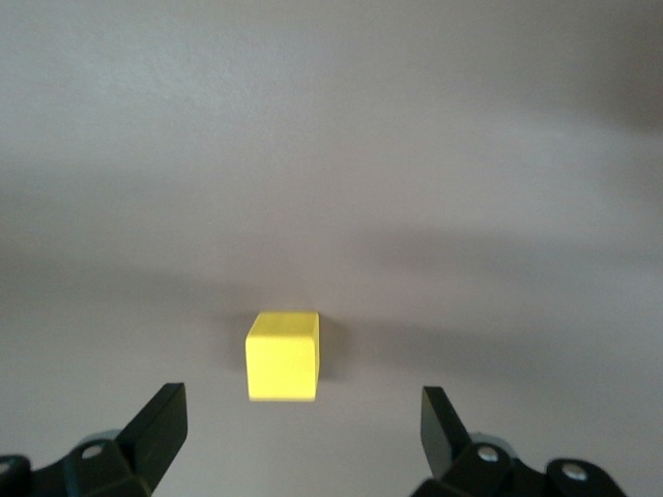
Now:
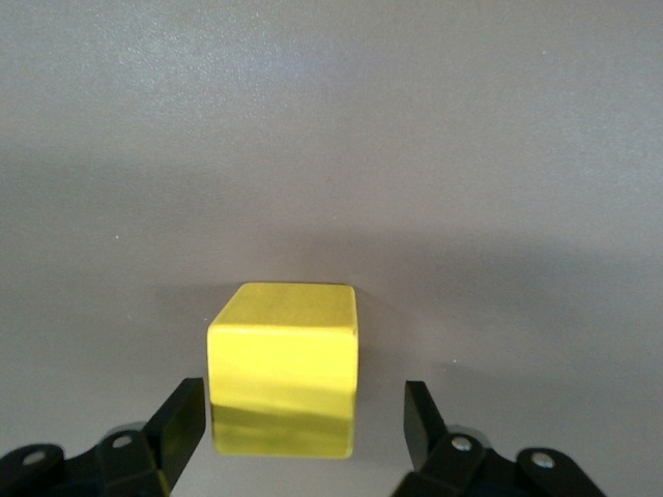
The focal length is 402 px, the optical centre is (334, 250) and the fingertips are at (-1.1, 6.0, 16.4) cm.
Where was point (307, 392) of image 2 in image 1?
[293, 369]
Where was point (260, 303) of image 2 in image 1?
[269, 324]
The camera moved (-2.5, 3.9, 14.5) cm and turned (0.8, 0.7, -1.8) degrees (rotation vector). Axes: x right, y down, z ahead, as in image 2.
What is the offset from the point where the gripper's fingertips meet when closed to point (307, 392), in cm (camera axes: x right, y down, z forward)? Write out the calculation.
Same point in image 1: (293, 369)
Lens distortion: small, but the parallax is too slight for a reliable depth
Estimated depth ~ 13.3 cm
Right of the camera = (x - centre x) * depth / focal length = (307 - 334) * 13.3 / 402 = -0.9 cm
Down from the camera = (y - centre y) * depth / focal length = (392 - 250) * 13.3 / 402 = 4.7 cm
Offset = (right, down, depth) - fingertips = (-0.9, 4.7, 13.3) - (-1.1, 6.0, 16.4) = (0.2, -1.3, -3.1) cm
Between the fingers? maybe
